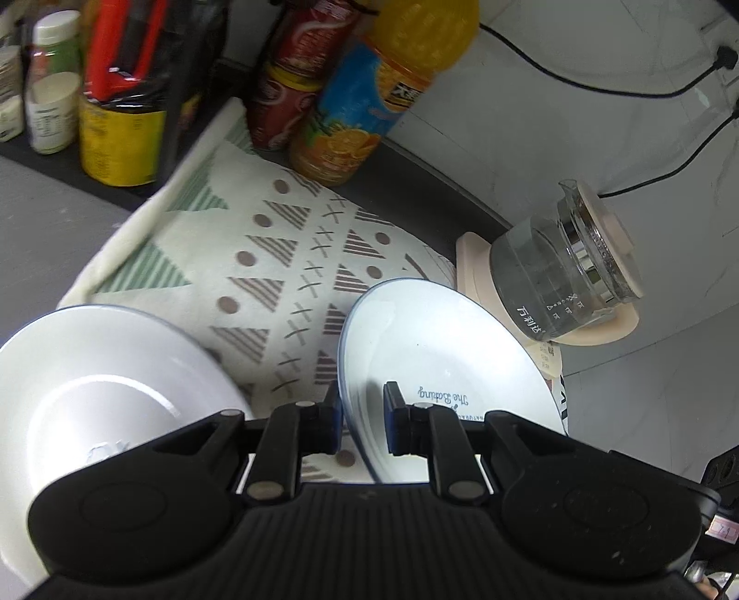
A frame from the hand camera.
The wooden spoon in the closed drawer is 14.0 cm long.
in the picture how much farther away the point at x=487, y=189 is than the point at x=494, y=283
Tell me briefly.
66 millimeters, approximately.
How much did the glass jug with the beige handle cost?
Can't tell from the photo.
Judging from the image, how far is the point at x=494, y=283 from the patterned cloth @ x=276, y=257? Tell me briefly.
Close to 231 millimeters.
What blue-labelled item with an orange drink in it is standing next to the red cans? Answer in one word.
Bottle
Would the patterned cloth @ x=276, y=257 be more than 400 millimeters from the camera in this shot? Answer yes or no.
no
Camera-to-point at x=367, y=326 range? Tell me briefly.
The camera is 180 millimeters from the point at x=367, y=326.
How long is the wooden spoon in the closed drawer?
The wooden spoon is 14.0 cm long.
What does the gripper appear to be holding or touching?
It appears to be holding the rim of a white plate with a thin blue edge.
